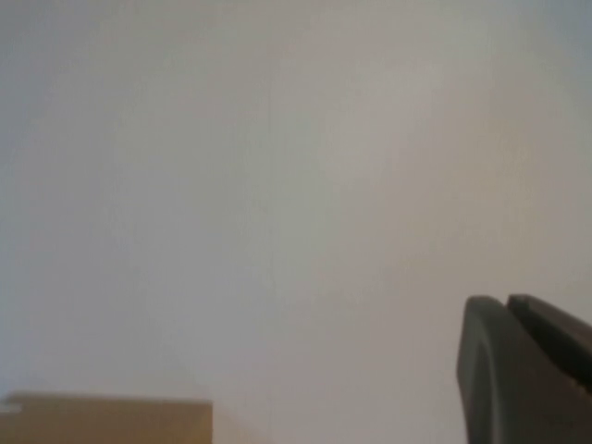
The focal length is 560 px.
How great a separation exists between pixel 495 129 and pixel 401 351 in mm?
272

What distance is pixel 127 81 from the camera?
0.618 meters

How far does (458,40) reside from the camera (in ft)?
2.017

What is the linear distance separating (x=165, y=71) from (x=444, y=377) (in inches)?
18.47

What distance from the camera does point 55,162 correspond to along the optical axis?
63.5 cm

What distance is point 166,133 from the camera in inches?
24.63

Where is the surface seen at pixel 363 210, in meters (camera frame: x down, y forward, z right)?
(-0.020, 0.633, 0.086)

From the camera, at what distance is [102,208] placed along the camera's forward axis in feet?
2.101

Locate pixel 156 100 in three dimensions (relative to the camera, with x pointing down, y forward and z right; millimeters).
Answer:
(-142, 620, -146)

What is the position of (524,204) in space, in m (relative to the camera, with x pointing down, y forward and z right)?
(-0.026, 0.627, 0.263)

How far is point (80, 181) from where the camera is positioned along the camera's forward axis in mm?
638

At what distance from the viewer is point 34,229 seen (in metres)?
0.647

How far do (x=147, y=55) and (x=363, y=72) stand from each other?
0.237m

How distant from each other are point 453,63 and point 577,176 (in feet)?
0.608

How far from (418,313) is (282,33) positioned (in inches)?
13.74

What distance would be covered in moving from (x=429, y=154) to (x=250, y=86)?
0.213 metres

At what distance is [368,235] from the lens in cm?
63.6

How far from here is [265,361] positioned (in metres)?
0.664
